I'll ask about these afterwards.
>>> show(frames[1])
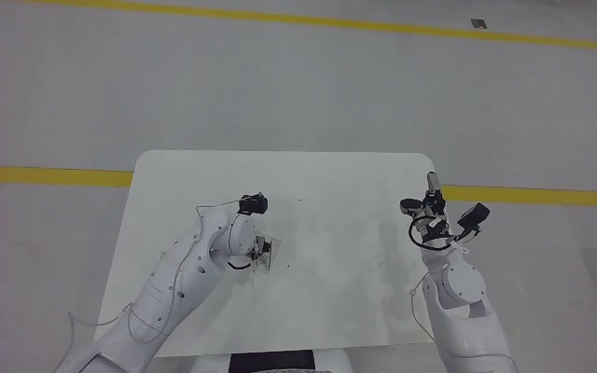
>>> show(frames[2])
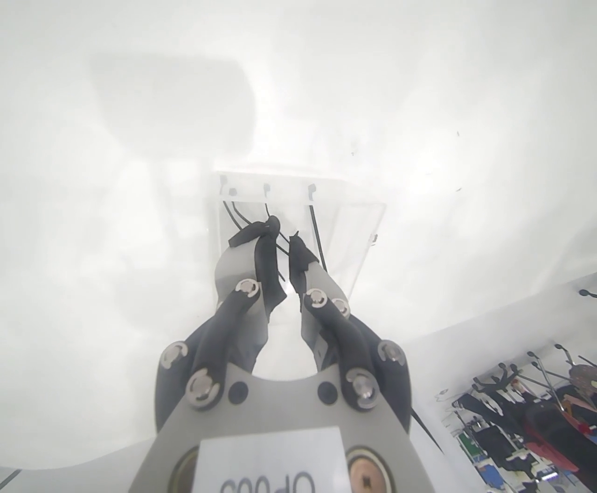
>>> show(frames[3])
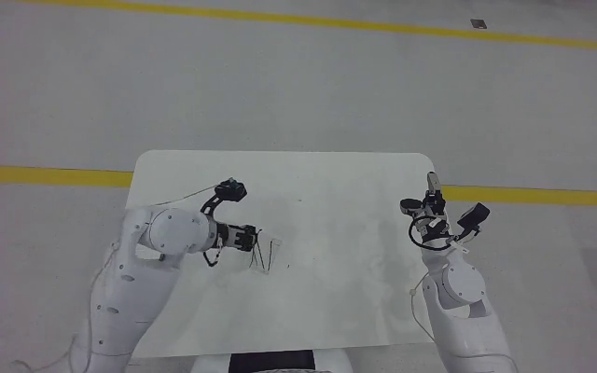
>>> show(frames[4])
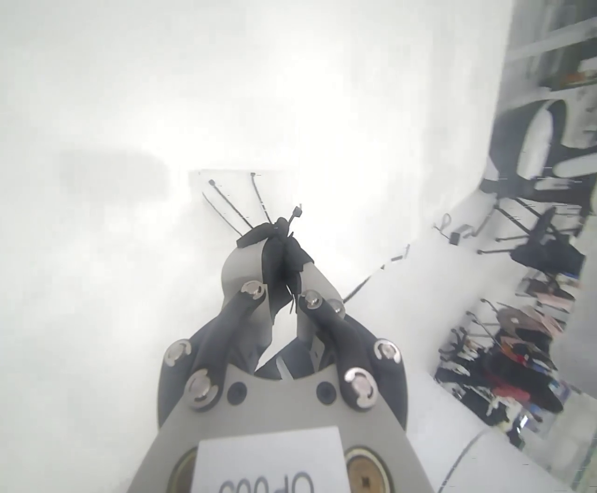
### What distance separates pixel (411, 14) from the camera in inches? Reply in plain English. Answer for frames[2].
Approximately 4.2 inches.

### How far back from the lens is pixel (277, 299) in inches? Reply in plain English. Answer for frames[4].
I'd say 4.6 inches.

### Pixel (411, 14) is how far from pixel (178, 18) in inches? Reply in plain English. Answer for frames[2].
About 4.5 inches.

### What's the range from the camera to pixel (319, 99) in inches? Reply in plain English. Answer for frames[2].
It's about 4.6 inches away.

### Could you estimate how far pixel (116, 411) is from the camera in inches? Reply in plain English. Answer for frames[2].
That's 9.3 inches.

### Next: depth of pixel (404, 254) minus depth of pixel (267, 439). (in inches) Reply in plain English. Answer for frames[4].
The gap is 67.4 inches.

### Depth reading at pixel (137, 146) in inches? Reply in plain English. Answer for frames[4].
The depth is 7.0 inches.

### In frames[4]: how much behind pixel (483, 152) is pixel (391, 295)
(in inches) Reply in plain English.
Approximately 54.3 inches.

